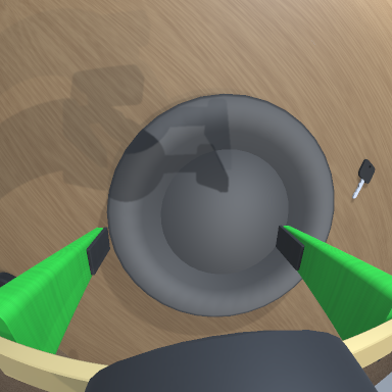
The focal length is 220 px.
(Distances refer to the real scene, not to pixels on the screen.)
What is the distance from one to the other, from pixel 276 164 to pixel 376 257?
241 millimetres

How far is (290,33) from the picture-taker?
0.190m

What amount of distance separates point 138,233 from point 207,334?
0.178m

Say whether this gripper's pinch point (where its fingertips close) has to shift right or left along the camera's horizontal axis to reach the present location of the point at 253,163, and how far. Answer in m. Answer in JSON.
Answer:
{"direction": "right", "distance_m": 0.058}

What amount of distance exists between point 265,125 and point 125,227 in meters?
0.166

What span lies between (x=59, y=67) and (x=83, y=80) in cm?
3.8

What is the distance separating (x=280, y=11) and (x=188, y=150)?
0.653ft

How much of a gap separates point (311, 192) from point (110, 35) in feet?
0.880

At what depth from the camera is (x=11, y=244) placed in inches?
8.82

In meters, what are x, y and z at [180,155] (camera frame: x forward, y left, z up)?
(0.207, 0.015, 0.038)

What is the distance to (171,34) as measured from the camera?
186 mm

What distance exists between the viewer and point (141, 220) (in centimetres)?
21.6

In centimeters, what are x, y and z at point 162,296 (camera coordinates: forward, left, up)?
(22.6, 3.6, -11.0)

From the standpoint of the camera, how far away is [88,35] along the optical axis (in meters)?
0.178

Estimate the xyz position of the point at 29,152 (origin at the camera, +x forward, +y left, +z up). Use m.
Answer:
(0.201, 0.188, 0.050)

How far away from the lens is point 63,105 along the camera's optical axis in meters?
0.194

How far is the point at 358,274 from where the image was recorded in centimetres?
6.6

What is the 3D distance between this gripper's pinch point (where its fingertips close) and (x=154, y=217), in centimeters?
9.5

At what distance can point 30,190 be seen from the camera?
0.211m

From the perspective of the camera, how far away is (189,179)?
0.709 feet

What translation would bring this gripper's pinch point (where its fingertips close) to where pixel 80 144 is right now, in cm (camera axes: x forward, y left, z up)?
(7.0, 11.8, 8.0)
